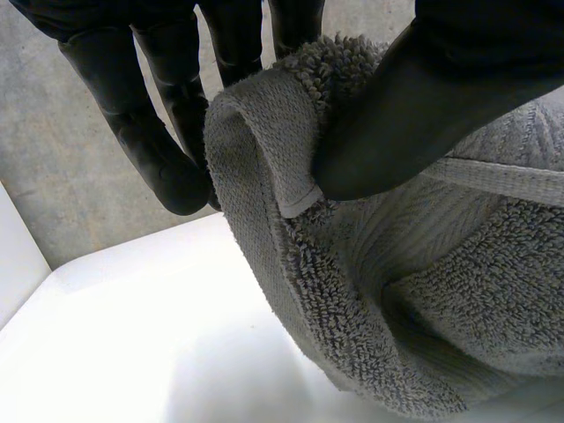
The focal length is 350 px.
- How far from the camera would you say the spot at [93, 123] is?
- 0.575 meters.
- Guess how far the spot at [40, 385] is from the lens.
- 0.316 meters.
- Let me know the depth of the spot at [127, 272].
- 0.505 meters.
- Which of these is closer to the viewer: the spot at [12, 287] or the spot at [142, 402]?
- The spot at [142, 402].
- What is the distance between the camera and the spot at [50, 352]?
- 0.361 meters.
- Report the depth value at the spot at [140, 202].
- 0.631 meters.
- Could you tell me how far apart the spot at [50, 352] and the spot at [40, 385] really are?
- 0.051 meters.
- I want to know how far the spot at [140, 202] is from the spot at [142, 402].
- 0.435 meters.
